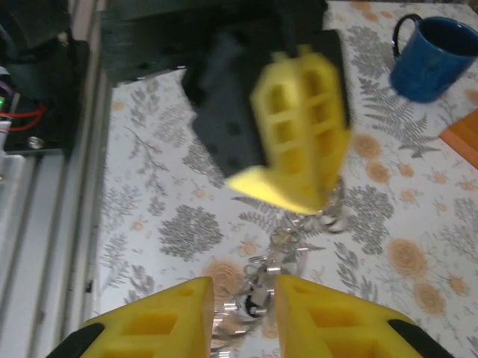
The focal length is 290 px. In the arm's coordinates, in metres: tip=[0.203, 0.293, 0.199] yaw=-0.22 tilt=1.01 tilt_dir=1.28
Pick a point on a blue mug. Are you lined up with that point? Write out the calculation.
Blue mug: at (441, 50)
Spot straight below the gripper: (217, 335)
Offset right in the image: about 0.263 m
Offset up in the image: about 0.307 m
Image right, in the arm's axes = (cos(yaw), sin(yaw)) = (cos(-0.22), sin(-0.22)) = (0.976, -0.218)
Image up, in the arm's axes = (-sin(yaw), cos(yaw)) = (0.218, 0.976)
Move = offset right * image right + offset up * image up = 0.263 * (0.976, -0.218) + 0.307 * (0.218, 0.976) = (0.324, 0.242) m
New position = tip + move = (0.203, 0.293) + (0.324, 0.242) = (0.527, 0.535) m
Distance to move = sqrt(0.324^2 + 0.242^2) = 0.404 m
Lined up (within 0.02 m)? 0.404 >= 0.02, so no
